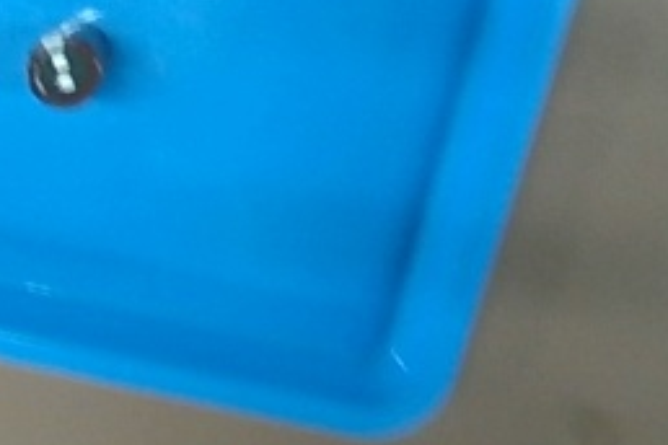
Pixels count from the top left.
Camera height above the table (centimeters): 44
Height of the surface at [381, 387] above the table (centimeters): 2
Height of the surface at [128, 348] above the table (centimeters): 2
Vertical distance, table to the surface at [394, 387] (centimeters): 2
